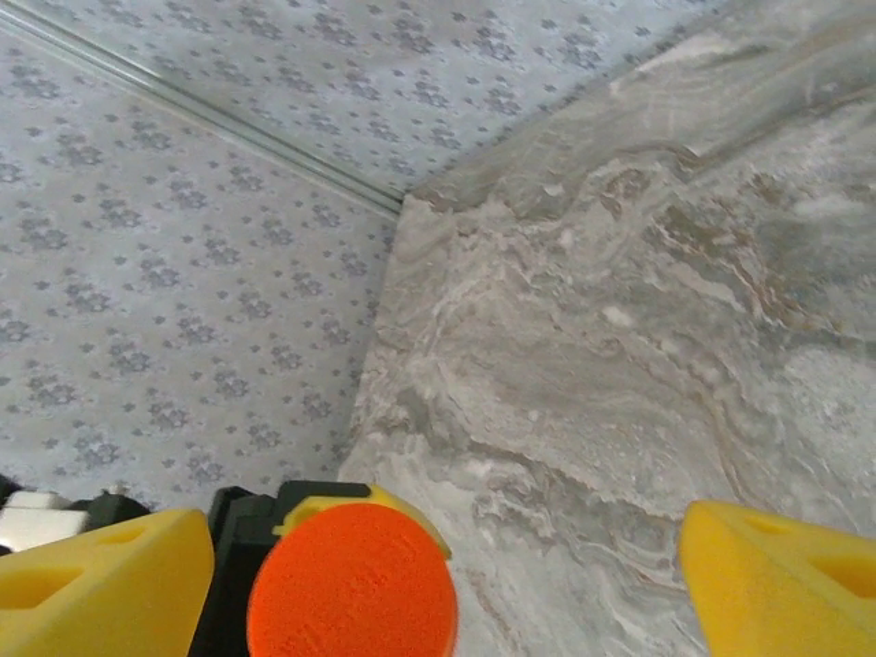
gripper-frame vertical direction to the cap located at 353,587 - Down.
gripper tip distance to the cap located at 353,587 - 2.0 inches.
